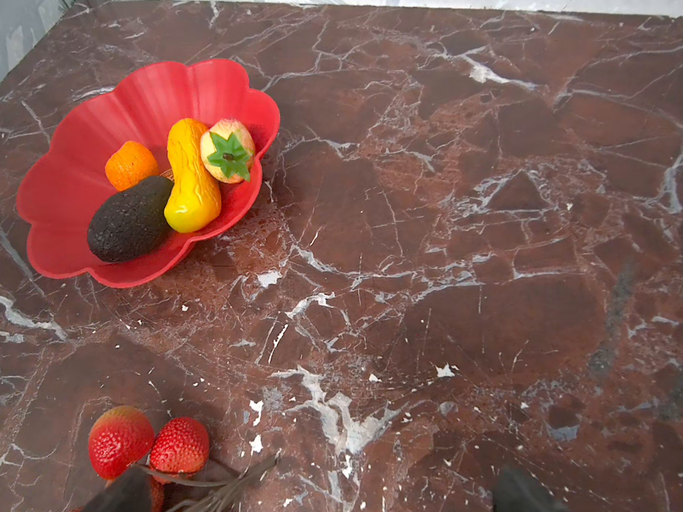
**Estimate the straight-line distance from the gripper tips to the fruit bowl at (66, 188). (Unit: centimetres) Tell me briefly.**
The Euclidean distance from the gripper fingertips to the fruit bowl at (66, 188) is 38.7cm.

